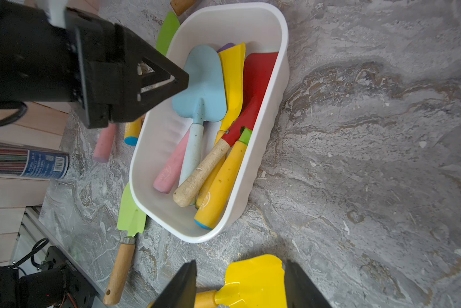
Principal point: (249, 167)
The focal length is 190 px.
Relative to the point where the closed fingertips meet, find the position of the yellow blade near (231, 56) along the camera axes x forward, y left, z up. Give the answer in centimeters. (14.0, 1.4, 17.8)
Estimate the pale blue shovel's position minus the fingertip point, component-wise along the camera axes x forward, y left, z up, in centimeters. (15.8, 5.7, 12.9)
